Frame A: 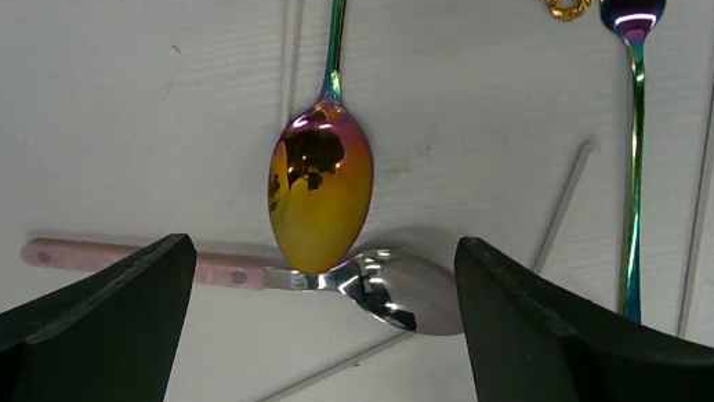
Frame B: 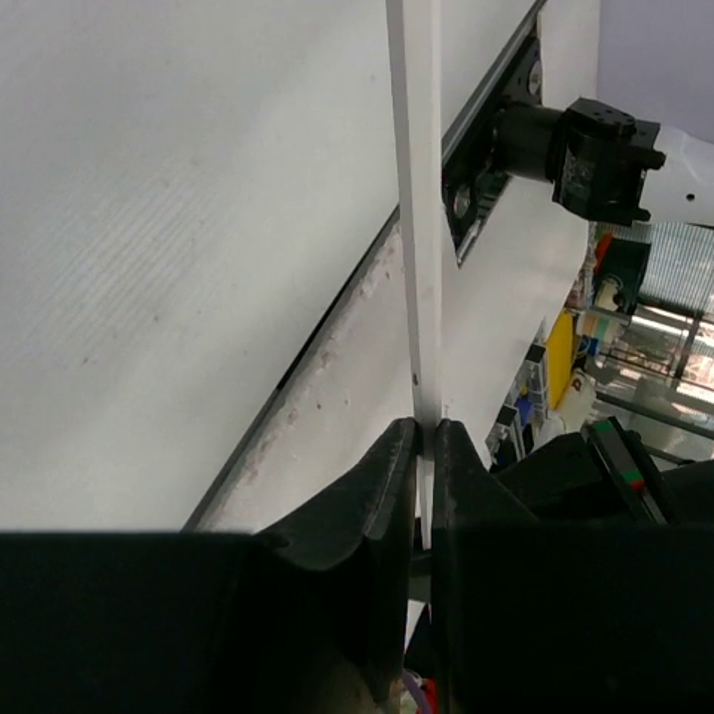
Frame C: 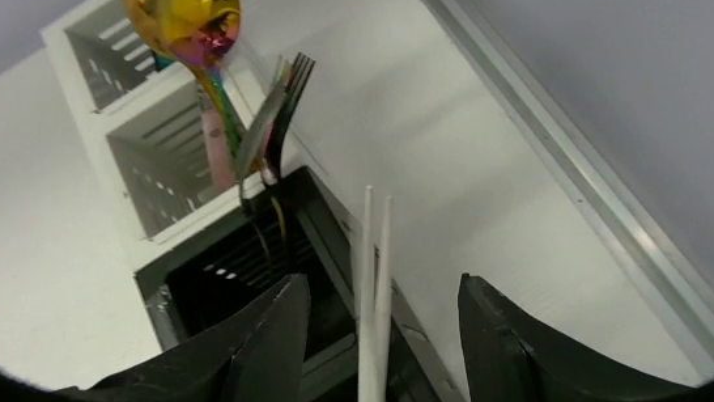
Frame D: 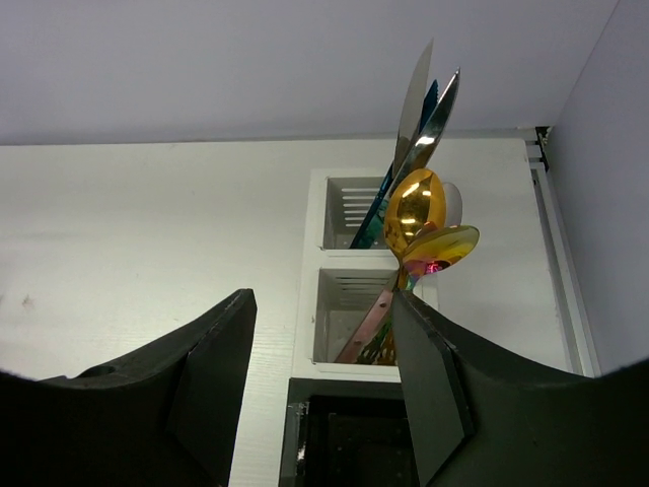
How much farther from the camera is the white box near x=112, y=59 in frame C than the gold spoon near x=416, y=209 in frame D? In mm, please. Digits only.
65
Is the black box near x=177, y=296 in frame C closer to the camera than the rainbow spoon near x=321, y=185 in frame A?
No
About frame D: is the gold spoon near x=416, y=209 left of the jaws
No
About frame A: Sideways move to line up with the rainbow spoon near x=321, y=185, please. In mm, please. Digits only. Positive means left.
3
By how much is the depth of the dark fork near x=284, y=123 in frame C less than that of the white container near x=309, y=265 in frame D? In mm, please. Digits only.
98
